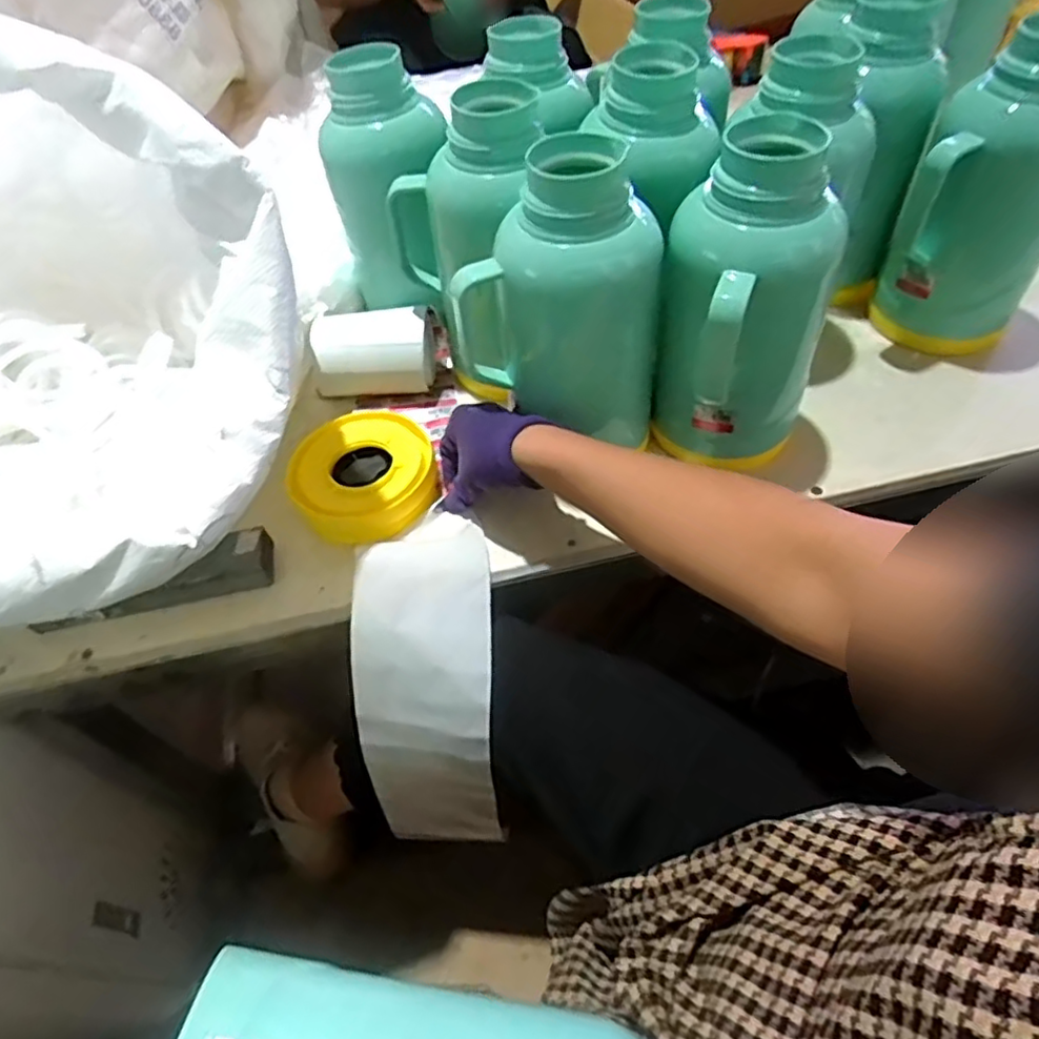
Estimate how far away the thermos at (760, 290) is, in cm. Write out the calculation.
Edge pixels: (789, 111), (701, 463)
True span across the view ≈ 28.7 cm
Apparent span = √((789 - 701)² + (463 - 111)²) = 363 px
Focal length ≈ 680 px
Depth = focal length · true span / apparent span = 680 · 28.7 / 363 = 53.8 cm
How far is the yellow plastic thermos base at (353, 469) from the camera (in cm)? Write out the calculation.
Edge pixels: (286, 478), (439, 478)
True span across the view ≈ 14.2 cm
Apparent span = 439 - 286 = 153 px
Depth = focal length · true span / apparent span = 680 · 14.2 / 153 = 63.1 cm
